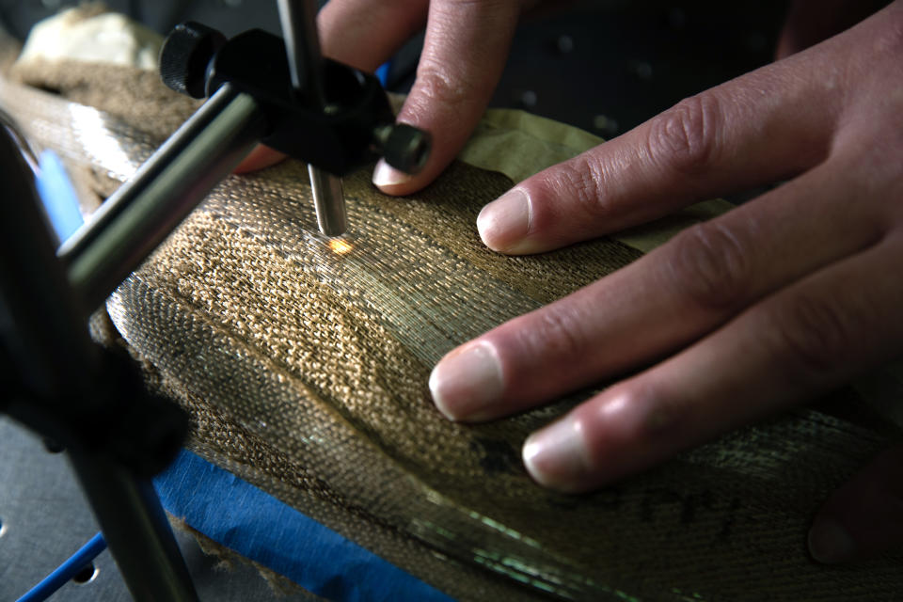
the knurled black knob at <189, 57> distance from lens:
0.205m
the spot at pixel <57, 84> distance from lens:
0.305m
the metal post at <162, 195> distance from lens:
0.179m
the spot at pixel <190, 309> distance from lens:
0.234m
the spot at pixel <876, 68> distance from lens:
0.248m
